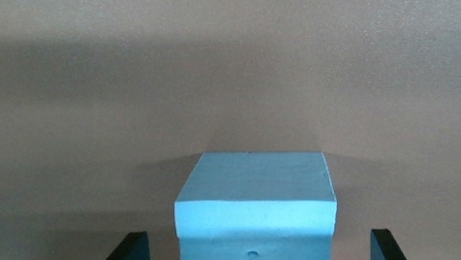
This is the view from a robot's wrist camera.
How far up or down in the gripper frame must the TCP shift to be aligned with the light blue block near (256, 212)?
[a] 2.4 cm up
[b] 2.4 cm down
a
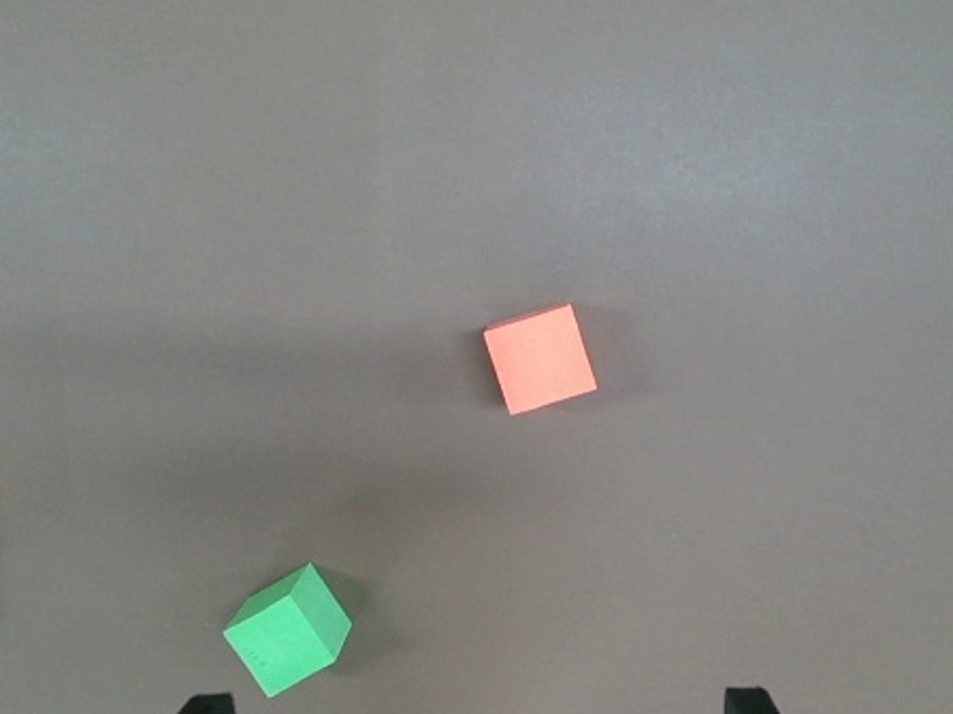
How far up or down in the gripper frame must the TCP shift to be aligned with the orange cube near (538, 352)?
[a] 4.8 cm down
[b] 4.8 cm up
b
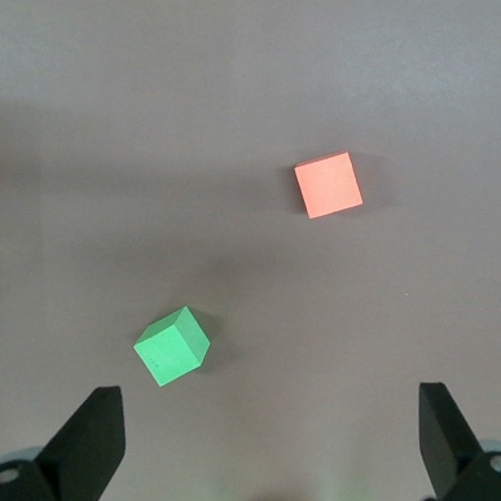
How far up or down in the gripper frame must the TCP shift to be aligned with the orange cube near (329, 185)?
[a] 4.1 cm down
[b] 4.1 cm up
b
